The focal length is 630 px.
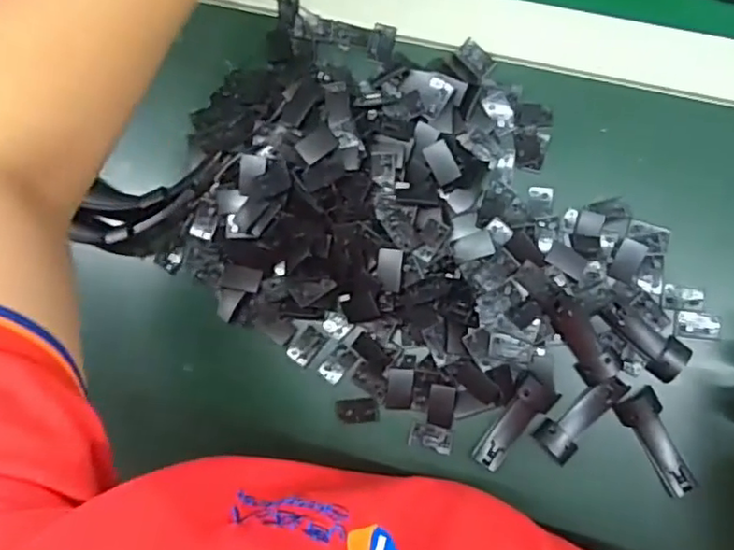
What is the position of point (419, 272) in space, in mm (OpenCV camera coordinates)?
(33, -2, 378)

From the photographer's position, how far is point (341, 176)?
382mm

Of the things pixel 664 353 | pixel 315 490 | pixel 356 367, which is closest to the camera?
pixel 315 490

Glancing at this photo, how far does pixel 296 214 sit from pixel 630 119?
22.3cm

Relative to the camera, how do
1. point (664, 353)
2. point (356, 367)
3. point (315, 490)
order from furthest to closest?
point (356, 367) → point (664, 353) → point (315, 490)

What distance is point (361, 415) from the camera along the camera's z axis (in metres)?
0.396

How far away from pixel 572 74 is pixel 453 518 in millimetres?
278

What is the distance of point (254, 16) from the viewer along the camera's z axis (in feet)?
1.399

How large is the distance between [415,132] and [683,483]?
0.260m

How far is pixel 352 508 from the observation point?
25.3 centimetres

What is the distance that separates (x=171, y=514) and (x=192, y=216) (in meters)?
0.252

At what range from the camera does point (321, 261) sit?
15.47 inches

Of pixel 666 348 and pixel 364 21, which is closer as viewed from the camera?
pixel 666 348

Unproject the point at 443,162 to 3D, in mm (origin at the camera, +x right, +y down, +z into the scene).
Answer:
(49, -70, 383)

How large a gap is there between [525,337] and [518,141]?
123 mm

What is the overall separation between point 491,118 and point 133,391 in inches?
10.97

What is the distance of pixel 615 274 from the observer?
1.218ft

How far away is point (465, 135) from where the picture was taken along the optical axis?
15.37 inches

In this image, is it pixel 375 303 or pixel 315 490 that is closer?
pixel 315 490

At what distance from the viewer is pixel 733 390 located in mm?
392

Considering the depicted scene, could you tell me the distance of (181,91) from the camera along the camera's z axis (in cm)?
44.0

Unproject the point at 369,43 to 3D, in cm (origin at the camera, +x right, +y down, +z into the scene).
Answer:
(0.4, -15.4, 41.4)
